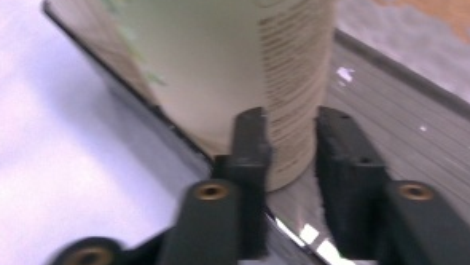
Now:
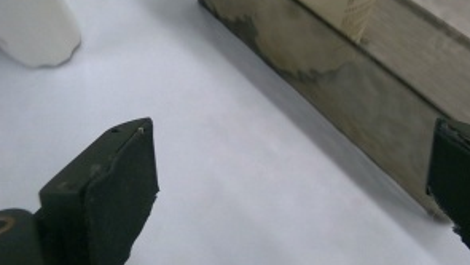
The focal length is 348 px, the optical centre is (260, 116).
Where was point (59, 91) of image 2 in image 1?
out of view
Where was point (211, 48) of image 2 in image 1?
[122, 148]
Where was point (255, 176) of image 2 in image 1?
out of view
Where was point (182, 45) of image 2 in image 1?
[89, 149]
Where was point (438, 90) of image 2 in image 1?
[403, 167]
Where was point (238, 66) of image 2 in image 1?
[153, 169]
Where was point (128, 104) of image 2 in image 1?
[21, 243]
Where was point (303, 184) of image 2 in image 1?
out of view
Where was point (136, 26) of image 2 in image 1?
[37, 130]
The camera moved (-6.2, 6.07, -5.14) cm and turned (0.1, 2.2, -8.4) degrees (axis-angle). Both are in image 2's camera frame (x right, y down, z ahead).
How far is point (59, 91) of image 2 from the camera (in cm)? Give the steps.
Match in image 1: out of view, so can't triangulate
Depth by eye ≈ 24.9 cm
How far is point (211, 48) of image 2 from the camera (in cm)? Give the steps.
Match in image 1: (122, 148)
Lens distortion: small
Without the rotation = (122, 148) rotated by (-0.1, -2.2, 8.4) degrees = (103, 127)
Shift in x = 103 - 211 = -108 px
Pixels from centre = 103 - 260 = -157 px
Depth = (focal length · move right - pixels from centre · move ahead) / shift = (348 · (-6.2) - (-157) · (-5.14)) / (-108) = (-2157.6 - 806.98) / (-108) = -2964.58 / (-108) = 27.4 cm
